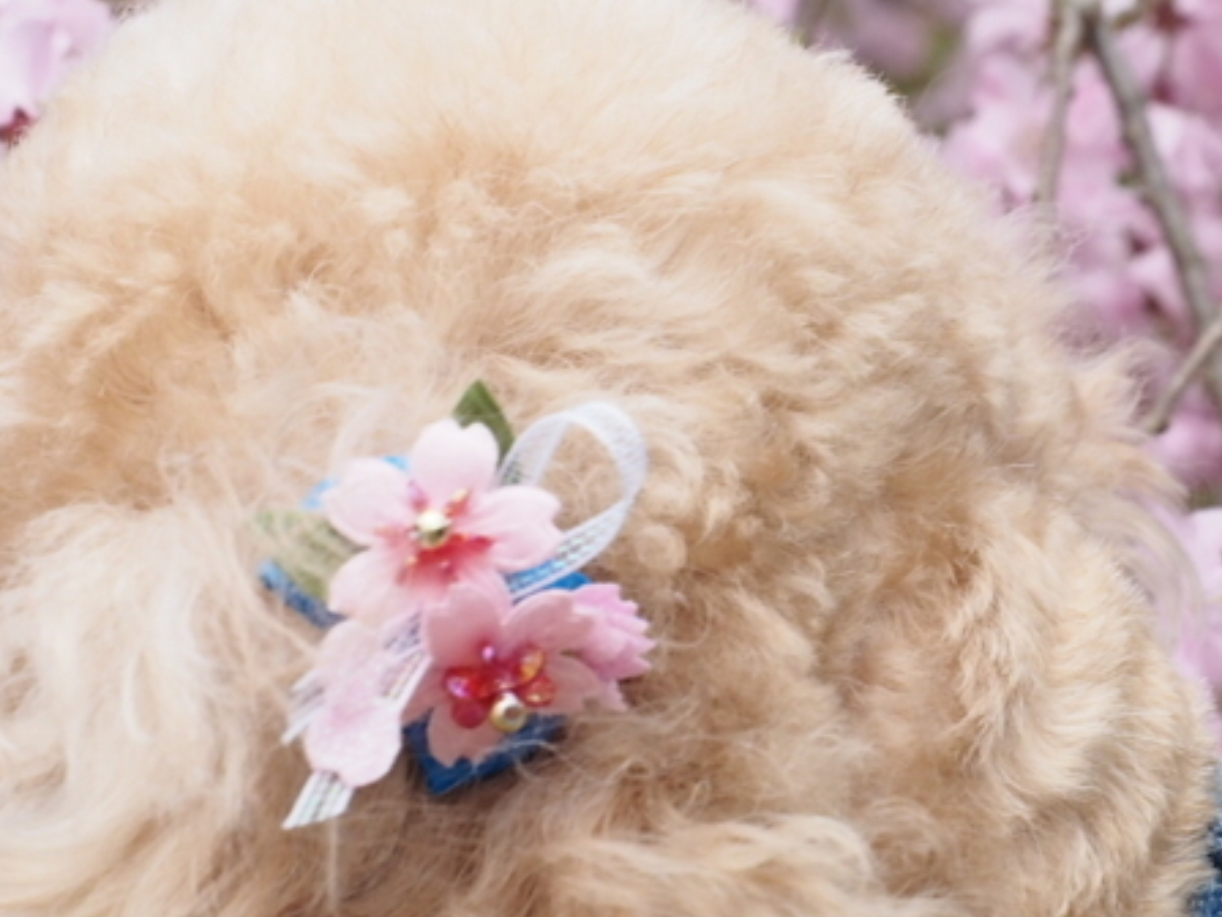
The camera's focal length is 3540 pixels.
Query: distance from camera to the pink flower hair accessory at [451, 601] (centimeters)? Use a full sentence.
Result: The pink flower hair accessory at [451, 601] has a depth from the camera of 29 cm.
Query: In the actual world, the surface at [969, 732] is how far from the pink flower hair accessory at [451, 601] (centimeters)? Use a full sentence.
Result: The vector from the surface at [969, 732] to the pink flower hair accessory at [451, 601] has a length of 5 cm.
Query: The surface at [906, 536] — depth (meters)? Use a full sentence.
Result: The surface at [906, 536] has a depth from the camera of 0.32 m.
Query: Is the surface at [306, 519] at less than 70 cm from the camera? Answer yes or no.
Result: yes
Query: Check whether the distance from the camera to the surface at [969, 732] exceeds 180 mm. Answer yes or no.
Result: yes
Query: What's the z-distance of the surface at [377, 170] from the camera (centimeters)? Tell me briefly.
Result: The surface at [377, 170] is at a depth of 31 cm.
